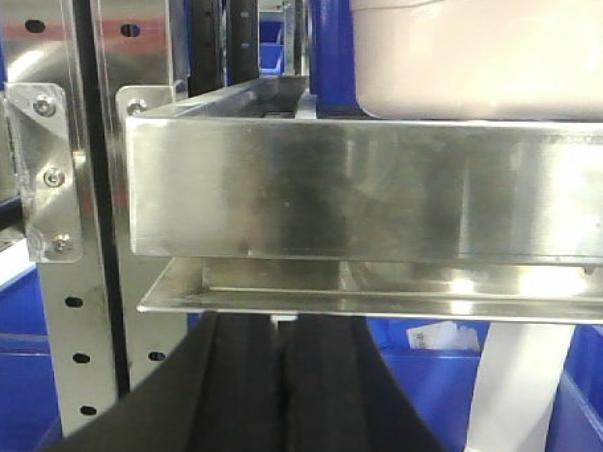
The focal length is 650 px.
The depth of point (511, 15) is 35 centimetres.
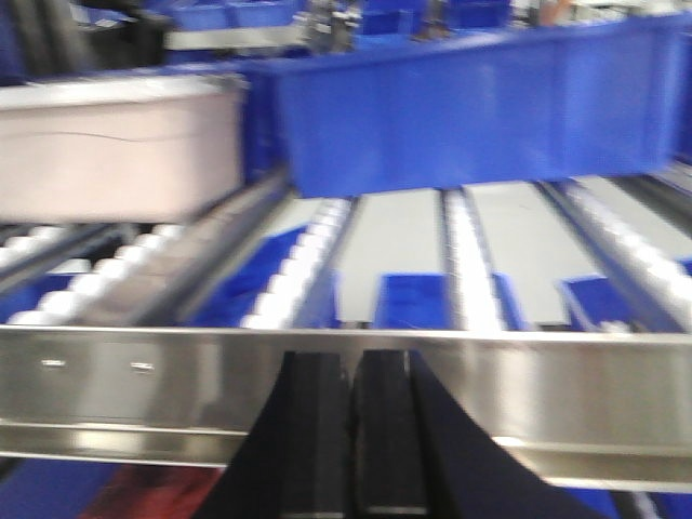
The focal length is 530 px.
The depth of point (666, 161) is 61 centimetres.
